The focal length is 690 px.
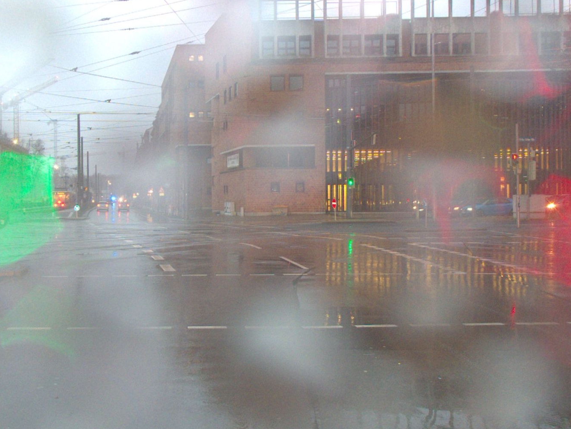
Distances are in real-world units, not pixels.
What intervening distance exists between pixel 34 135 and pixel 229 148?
63220 millimetres

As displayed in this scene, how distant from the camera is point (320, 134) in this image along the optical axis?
6693 cm

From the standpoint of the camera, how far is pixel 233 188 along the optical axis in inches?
2855

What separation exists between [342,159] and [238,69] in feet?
45.6

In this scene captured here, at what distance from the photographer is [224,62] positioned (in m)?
75.8

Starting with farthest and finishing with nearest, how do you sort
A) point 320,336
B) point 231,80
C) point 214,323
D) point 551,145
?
1. point 231,80
2. point 551,145
3. point 214,323
4. point 320,336

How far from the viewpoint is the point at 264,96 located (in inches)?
2629

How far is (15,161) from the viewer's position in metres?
11.1

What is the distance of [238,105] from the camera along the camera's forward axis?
69912 millimetres

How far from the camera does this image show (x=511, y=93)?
64.2 metres

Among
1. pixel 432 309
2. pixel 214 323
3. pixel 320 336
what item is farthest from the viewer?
pixel 432 309

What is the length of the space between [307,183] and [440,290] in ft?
86.3

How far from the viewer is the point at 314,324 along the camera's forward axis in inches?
332

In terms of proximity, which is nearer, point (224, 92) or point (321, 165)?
point (321, 165)

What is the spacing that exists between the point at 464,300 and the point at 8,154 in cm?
3536

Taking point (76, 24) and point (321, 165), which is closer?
point (76, 24)

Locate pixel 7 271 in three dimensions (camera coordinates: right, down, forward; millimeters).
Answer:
(-5604, 1096, 13743)

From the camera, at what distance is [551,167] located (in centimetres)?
6603

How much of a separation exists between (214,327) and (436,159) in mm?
36327

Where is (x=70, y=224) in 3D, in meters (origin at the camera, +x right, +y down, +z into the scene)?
(-17.71, 0.81, 56.29)

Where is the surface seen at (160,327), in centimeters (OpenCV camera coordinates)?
(-149, 128, 820)

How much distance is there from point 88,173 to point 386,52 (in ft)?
99.3
